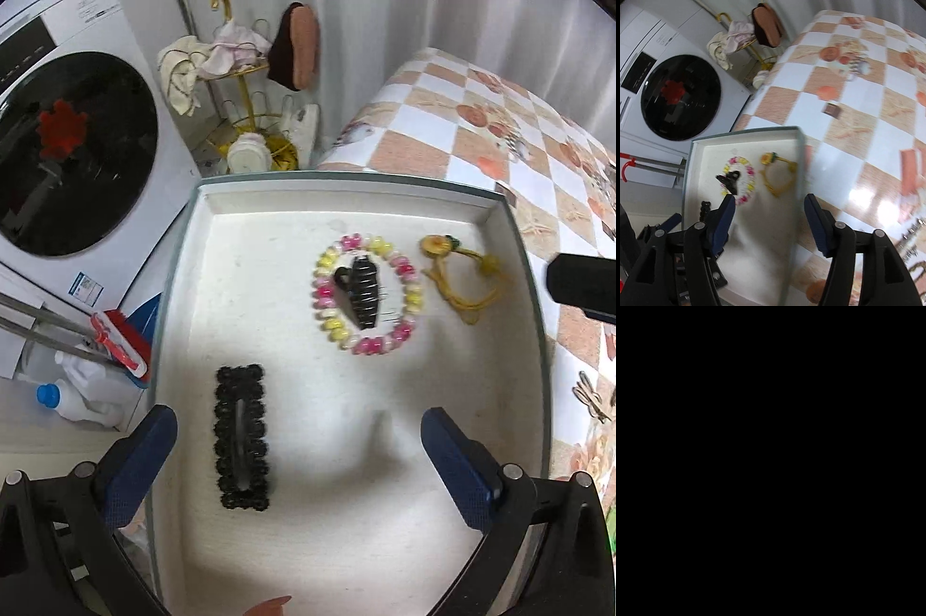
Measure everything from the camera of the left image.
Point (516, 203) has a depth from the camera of 20.1 cm.
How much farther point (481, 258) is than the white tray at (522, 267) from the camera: 2.9 cm.
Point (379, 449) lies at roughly 13.8 cm from the camera.
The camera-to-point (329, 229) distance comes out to 18.5 cm.
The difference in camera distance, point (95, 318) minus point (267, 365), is 43.1 cm.
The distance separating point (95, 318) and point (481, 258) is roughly 77.0 cm.
